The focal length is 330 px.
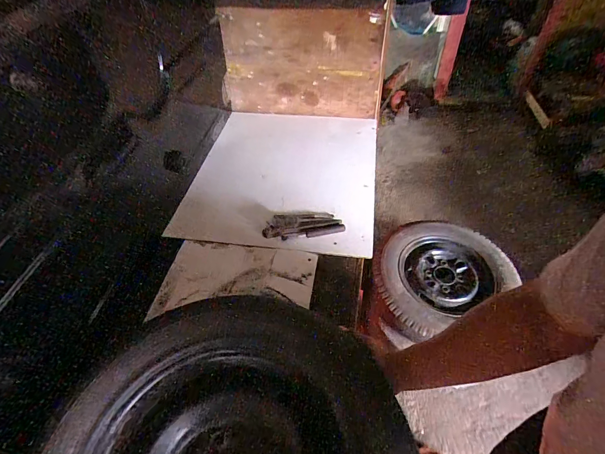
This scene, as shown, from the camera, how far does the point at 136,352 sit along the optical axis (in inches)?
21.38

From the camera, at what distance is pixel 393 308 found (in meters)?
1.095

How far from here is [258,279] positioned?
0.790m

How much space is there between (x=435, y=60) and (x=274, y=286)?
2006 millimetres

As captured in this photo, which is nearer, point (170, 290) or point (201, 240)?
point (170, 290)

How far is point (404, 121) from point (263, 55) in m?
1.377

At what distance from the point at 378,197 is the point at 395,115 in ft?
2.405

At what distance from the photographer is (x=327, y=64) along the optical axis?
3.558ft

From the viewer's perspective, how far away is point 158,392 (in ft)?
1.678

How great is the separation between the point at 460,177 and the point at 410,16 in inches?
40.52

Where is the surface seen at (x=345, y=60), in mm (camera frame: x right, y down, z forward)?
(136, -531, 1055)

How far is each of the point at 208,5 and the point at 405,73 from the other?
1574 millimetres

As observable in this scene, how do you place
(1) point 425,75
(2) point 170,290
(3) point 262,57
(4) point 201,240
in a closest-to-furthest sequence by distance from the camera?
(2) point 170,290 → (4) point 201,240 → (3) point 262,57 → (1) point 425,75

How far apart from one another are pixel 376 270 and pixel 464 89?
1.629 m

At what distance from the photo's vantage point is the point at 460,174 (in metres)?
2.071

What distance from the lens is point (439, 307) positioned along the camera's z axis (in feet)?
3.623

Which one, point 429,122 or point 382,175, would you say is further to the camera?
point 429,122

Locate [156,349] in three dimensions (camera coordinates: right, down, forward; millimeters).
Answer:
(-241, 201, 544)

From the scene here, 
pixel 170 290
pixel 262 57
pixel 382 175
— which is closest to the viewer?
pixel 170 290

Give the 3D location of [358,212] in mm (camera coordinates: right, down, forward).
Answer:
(154, -39, 903)

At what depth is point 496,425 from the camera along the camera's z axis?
1142mm

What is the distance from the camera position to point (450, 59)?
80.34 inches

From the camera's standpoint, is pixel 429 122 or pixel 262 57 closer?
pixel 262 57
